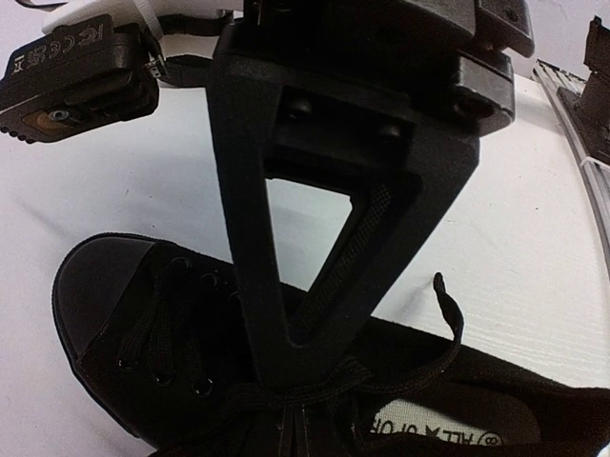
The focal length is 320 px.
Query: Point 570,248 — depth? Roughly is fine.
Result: Maybe 187mm.
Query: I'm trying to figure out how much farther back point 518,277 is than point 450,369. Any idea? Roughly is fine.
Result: Roughly 74mm farther from the camera.
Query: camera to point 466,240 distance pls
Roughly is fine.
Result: Roughly 194mm.
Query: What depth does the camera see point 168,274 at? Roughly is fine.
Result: Estimated at 124mm.
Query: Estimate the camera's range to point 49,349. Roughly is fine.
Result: I'd say 140mm.
